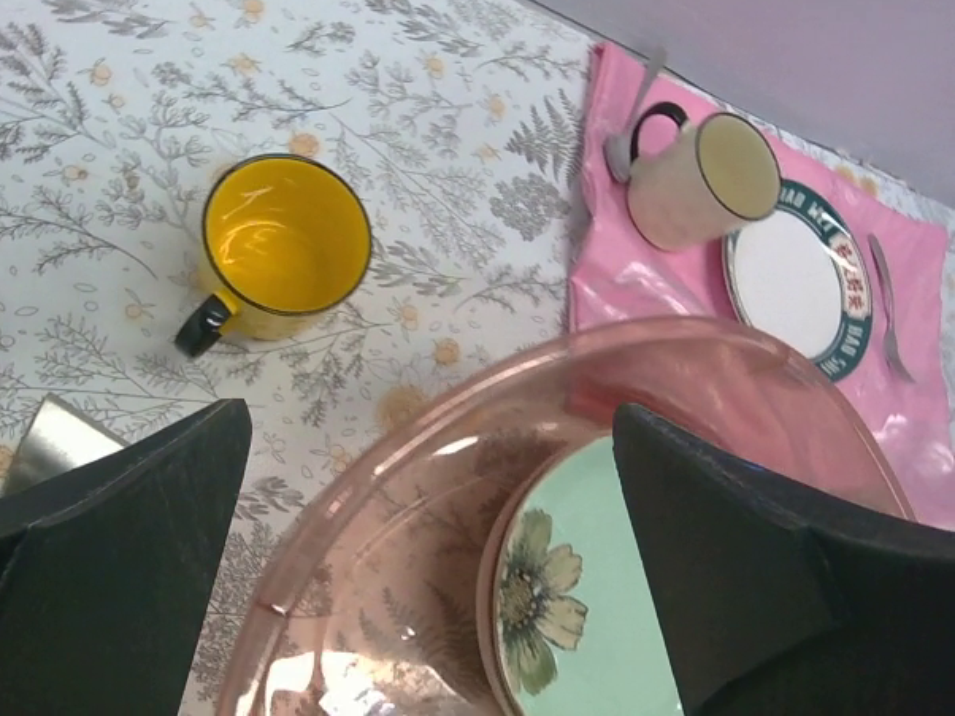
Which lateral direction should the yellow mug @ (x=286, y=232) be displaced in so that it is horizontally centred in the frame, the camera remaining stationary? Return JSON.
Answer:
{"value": "right"}
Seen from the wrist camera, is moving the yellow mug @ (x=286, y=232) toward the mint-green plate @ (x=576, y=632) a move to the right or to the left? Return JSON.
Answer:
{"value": "right"}
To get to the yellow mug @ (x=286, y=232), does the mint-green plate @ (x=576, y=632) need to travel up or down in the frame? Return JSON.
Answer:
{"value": "up"}
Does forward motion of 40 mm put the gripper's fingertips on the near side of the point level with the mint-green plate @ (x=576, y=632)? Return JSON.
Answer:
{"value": false}
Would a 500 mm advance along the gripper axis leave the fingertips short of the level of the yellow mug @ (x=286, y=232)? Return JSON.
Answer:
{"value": false}
